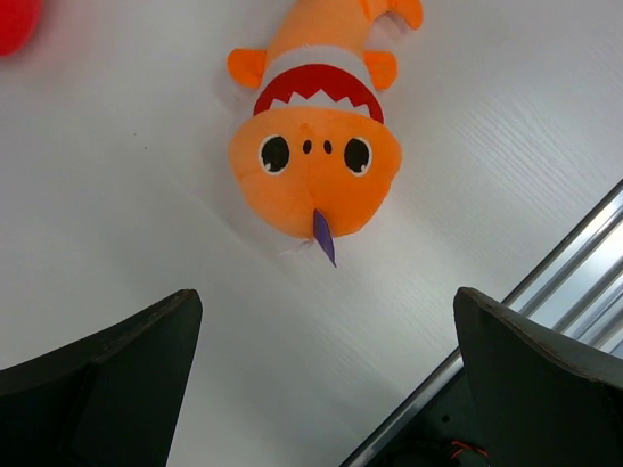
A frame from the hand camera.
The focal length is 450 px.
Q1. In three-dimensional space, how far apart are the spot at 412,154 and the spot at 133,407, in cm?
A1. Around 30.7 cm, point to point.

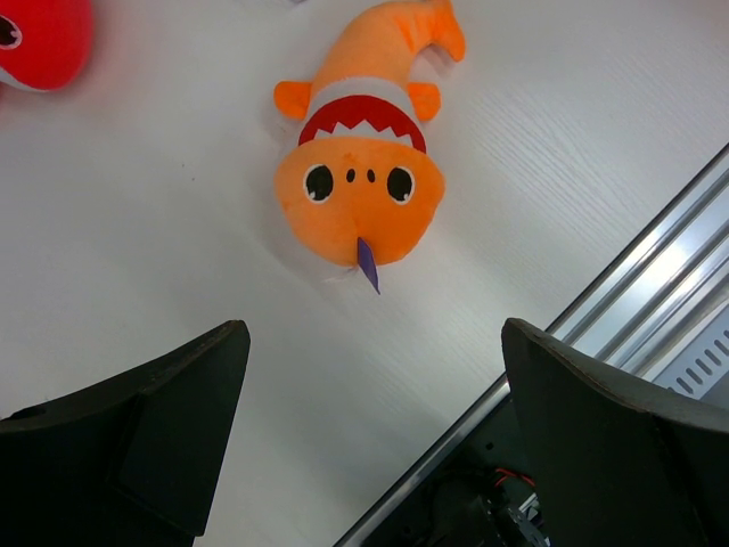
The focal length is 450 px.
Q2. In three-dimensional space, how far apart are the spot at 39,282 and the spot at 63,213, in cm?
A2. Around 6.3 cm, point to point.

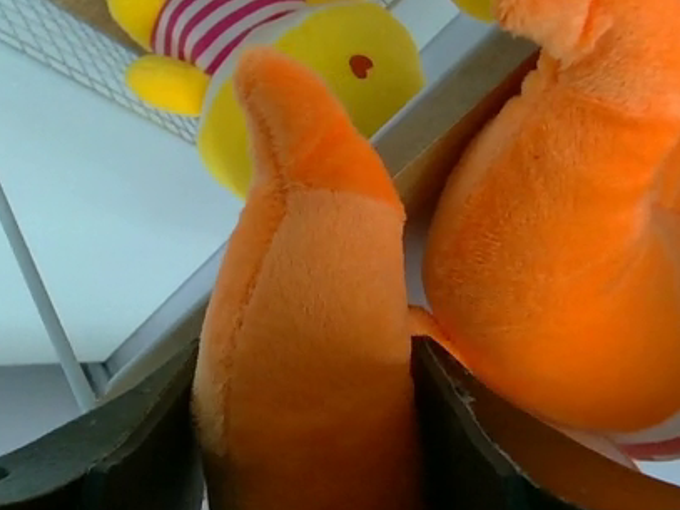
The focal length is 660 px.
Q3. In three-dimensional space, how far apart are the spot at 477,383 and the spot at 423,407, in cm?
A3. Around 1.1 cm, point to point.

